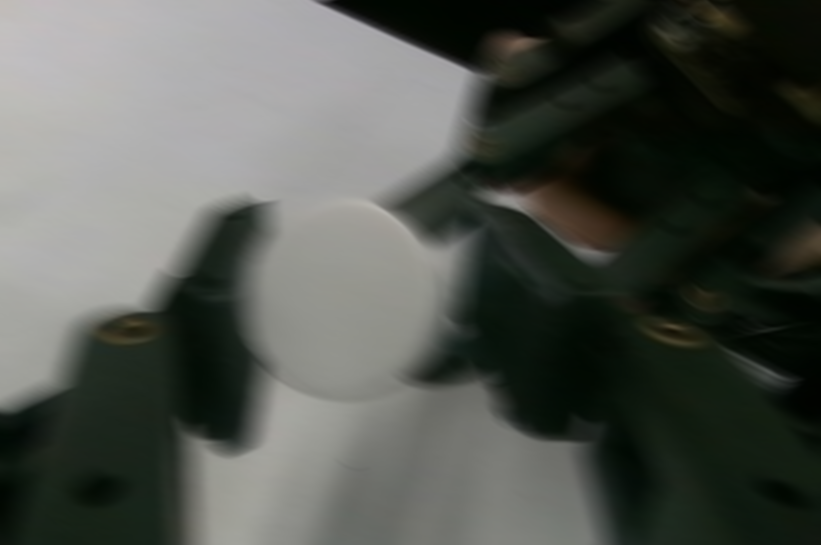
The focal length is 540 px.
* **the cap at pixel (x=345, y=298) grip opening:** 3 cm
